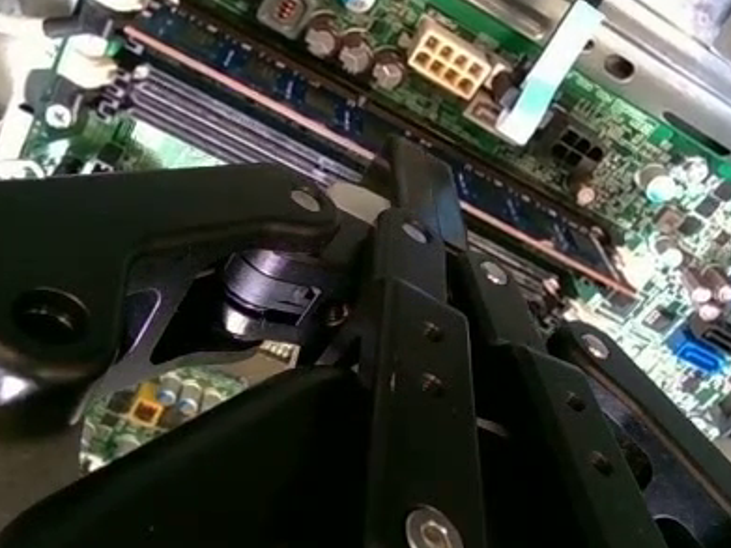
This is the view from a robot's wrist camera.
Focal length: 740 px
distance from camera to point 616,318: 23.4 centimeters
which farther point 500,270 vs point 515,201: Point 515,201
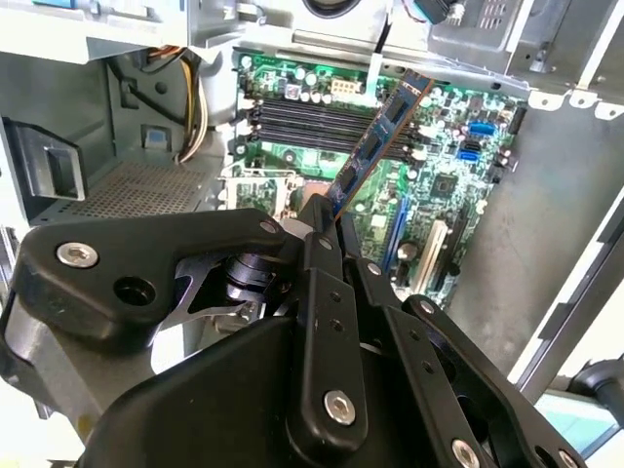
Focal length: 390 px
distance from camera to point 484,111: 32.7 centimeters
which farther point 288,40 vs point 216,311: Point 288,40
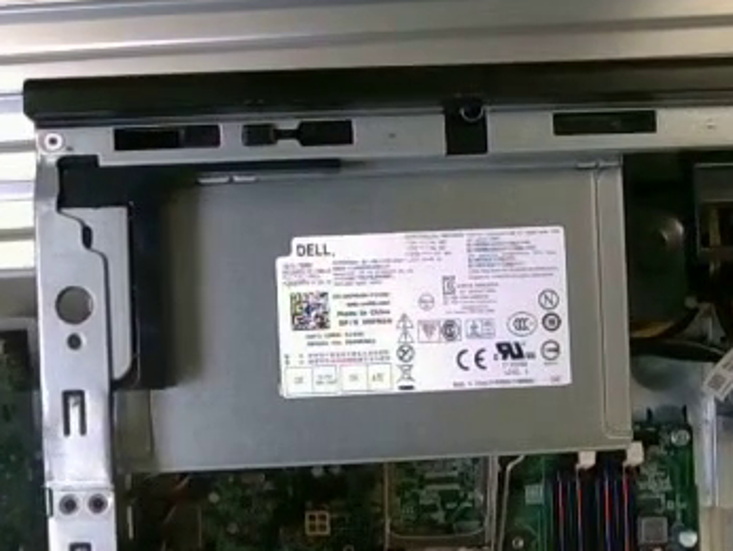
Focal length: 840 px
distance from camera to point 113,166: 20.9 centimeters
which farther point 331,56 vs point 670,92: Point 331,56
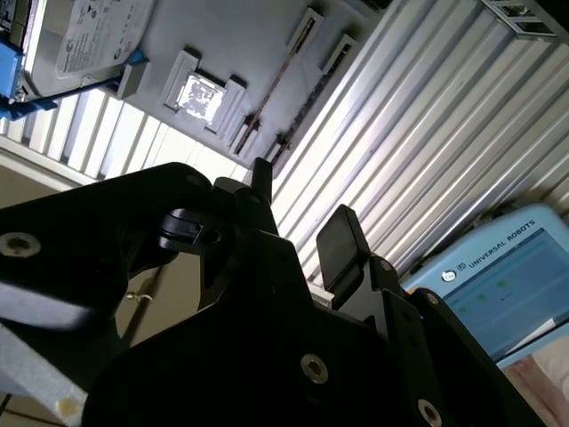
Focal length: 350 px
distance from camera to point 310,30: 29.2 centimeters
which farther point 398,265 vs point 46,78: Point 398,265
